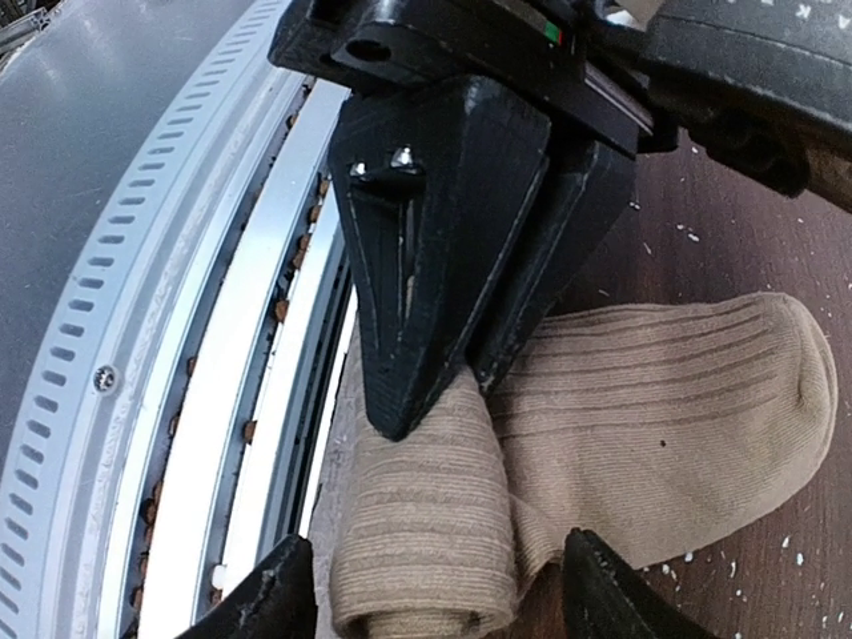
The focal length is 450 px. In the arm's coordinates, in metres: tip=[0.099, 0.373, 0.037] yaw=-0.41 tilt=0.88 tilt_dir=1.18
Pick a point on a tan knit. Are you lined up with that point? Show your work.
Tan knit: at (658, 426)
Going straight down, the gripper lands at: (439, 559)
Offset right in the image ≈ 0.069 m
Offset up in the image ≈ 0.033 m
Image right, in the arm's axes = (cos(yaw), sin(yaw)) = (cos(-0.41), sin(-0.41)) = (0.917, -0.399)
Image up, in the arm's axes = (-sin(yaw), cos(yaw)) = (0.399, 0.917)
Move = offset right * image right + offset up * image up = 0.069 * (0.917, -0.399) + 0.033 * (0.399, 0.917) = (0.076, 0.003) m
New position = tip + move = (0.099, 0.373) + (0.076, 0.003) = (0.175, 0.376) m
Distance to move = sqrt(0.076^2 + 0.003^2) = 0.076 m
Lined up (within 0.02 m)? 0.076 >= 0.02, so no
